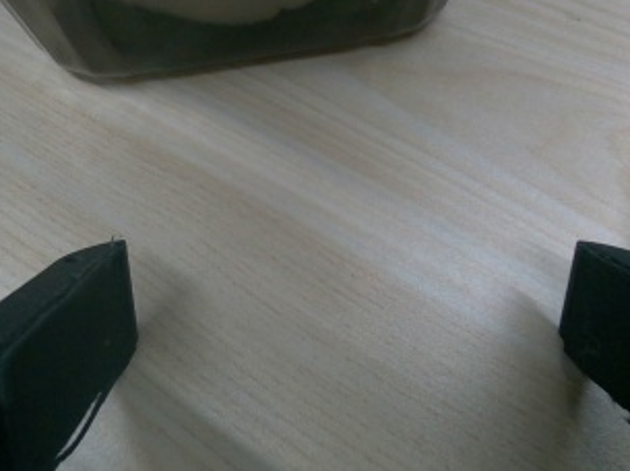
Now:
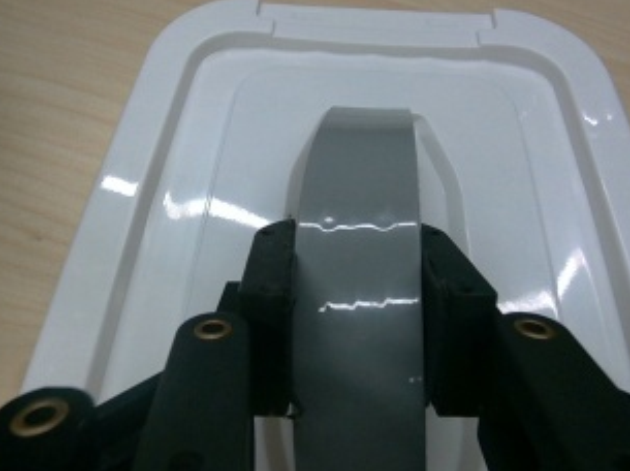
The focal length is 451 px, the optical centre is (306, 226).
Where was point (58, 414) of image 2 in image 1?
on the gripper
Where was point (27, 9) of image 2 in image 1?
out of view
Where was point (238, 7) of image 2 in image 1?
out of view
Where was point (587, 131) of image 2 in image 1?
out of view
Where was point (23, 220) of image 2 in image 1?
[552, 0]
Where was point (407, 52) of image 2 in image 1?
out of view
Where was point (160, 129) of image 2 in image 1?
out of view
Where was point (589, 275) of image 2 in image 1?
out of view
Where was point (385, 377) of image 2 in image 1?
out of view
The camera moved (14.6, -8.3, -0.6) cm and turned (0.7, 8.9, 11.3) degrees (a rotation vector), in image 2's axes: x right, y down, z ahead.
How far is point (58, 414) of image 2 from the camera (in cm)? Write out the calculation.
Match in image 1: it moves with the camera, so can't triangulate
Depth ≈ 5.7 cm
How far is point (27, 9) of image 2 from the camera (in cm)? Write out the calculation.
Match in image 1: out of view, so can't triangulate
Depth ≈ 22.0 cm
